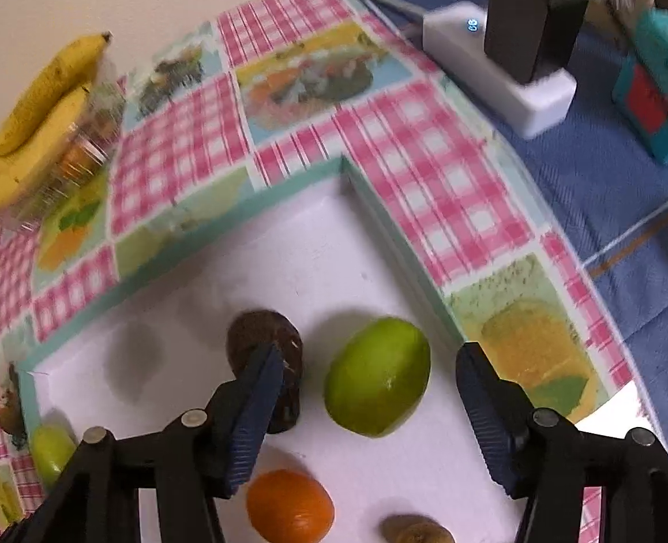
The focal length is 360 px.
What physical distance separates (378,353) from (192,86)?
0.280 meters

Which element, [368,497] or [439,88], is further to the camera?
[439,88]

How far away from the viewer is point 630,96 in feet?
0.502

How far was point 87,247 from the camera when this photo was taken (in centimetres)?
22.6

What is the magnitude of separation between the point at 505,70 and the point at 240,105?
0.596ft

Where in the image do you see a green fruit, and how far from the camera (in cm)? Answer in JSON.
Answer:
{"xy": [378, 385], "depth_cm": 12.2}

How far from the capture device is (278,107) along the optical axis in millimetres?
217

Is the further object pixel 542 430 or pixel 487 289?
pixel 487 289

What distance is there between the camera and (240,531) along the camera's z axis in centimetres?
14.6

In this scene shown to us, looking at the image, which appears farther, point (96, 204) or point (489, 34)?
point (96, 204)

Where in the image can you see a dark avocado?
[265, 339]

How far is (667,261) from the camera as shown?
13.3 cm

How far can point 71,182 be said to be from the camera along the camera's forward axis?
25.7cm

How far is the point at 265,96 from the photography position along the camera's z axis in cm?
22.7

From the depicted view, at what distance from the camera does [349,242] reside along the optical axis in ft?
0.589

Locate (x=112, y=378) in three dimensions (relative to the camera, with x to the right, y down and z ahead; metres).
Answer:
(-0.145, 0.070, 0.190)

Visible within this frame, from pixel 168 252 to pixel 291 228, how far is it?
0.069 meters

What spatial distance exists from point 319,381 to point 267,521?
7.1 cm

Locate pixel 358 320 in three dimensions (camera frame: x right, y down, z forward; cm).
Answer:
(1.1, 2.3, 16.7)
